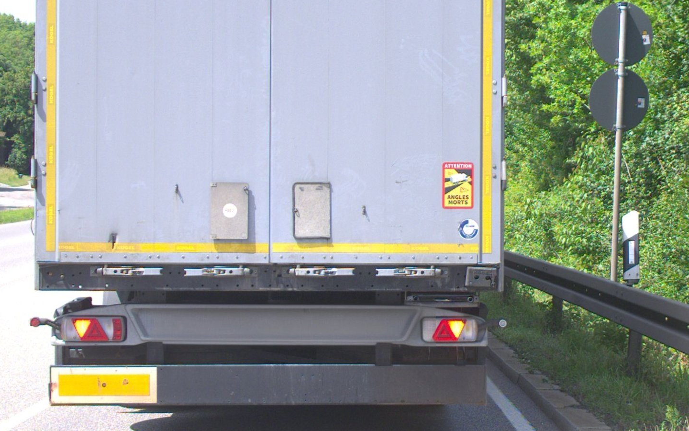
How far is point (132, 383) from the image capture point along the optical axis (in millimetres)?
8949

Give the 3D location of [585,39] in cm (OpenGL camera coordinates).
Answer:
(383, 277, -2595)

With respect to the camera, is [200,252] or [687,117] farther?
[687,117]

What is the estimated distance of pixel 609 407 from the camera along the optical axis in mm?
10717

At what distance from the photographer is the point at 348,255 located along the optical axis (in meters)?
8.81

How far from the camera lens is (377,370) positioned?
9.93 meters

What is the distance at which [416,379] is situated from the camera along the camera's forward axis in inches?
358

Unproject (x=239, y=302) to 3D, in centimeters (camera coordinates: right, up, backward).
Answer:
(-79, -65, -1238)

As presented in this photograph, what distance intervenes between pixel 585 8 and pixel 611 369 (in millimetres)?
14426

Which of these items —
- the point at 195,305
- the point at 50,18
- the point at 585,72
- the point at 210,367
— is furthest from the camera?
the point at 585,72

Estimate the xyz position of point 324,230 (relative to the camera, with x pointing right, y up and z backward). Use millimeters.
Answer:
(-108, -80, -9055)

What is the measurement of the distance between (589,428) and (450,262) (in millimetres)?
1872

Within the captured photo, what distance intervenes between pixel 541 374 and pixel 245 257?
4.69 m

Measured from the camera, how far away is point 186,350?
978 cm

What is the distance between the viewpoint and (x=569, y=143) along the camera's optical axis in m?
36.6

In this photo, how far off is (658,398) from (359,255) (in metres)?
3.25

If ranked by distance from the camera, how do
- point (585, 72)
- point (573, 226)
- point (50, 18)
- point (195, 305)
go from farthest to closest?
point (573, 226)
point (585, 72)
point (195, 305)
point (50, 18)

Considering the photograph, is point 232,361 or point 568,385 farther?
point 568,385

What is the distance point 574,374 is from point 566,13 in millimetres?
13893

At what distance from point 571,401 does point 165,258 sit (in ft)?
12.6

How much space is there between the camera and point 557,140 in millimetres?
40017

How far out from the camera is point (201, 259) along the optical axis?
880cm

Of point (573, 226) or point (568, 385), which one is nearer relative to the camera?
point (568, 385)
